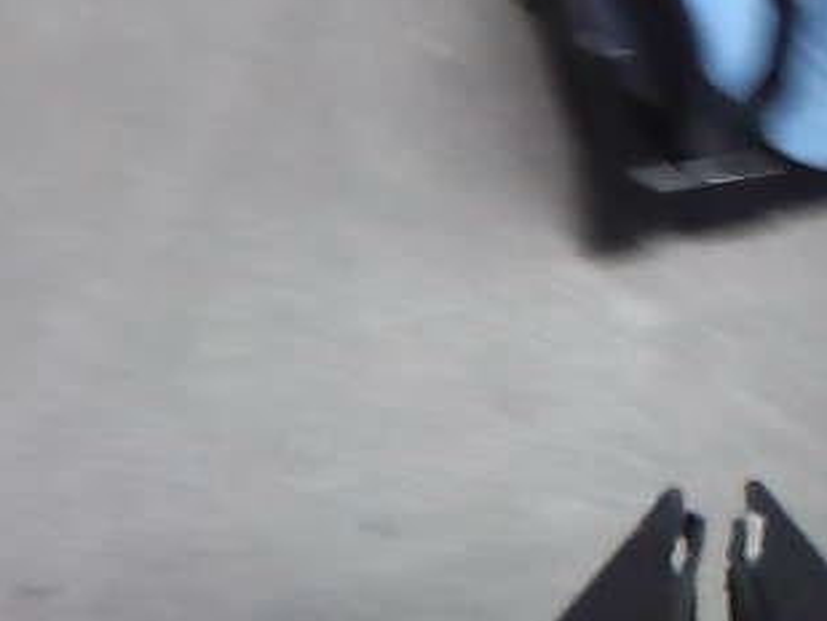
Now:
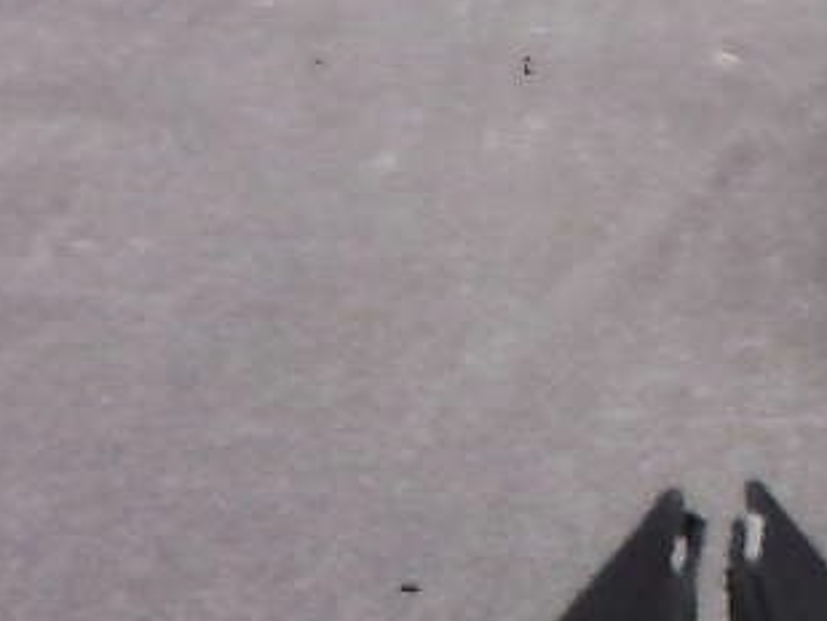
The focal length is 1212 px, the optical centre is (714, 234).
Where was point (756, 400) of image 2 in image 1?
[358, 300]
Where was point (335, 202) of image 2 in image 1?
out of view
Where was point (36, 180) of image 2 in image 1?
out of view
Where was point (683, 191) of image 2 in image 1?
[258, 48]
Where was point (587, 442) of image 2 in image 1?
[193, 390]
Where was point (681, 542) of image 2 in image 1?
on the gripper
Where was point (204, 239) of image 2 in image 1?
out of view
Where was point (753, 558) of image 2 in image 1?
on the gripper
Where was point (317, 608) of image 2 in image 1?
out of view
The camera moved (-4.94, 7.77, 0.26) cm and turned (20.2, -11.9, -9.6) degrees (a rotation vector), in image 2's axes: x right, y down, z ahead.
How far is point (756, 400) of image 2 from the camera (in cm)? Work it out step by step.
In image 1: (358, 300)
Lens distortion: small
Without the rotation = (358, 300) rotated by (-20.2, 11.9, 9.6) degrees = (561, 700)
Parallax in y = 700 − 400 = 300 px
Pixels from centre = 700 − 234 = 466 px
Depth = (focal length × move down − pixels from centre × move ahead) ÷ parallax = (1212 × 7.77 − 466 × 0.26) ÷ 300 = (9417.24 − 121.16) ÷ 300 = 9296.08 ÷ 300 = 31.0 cm
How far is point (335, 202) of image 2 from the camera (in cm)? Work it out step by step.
In image 1: out of view, so can't triangulate
Depth ≈ 37.5 cm
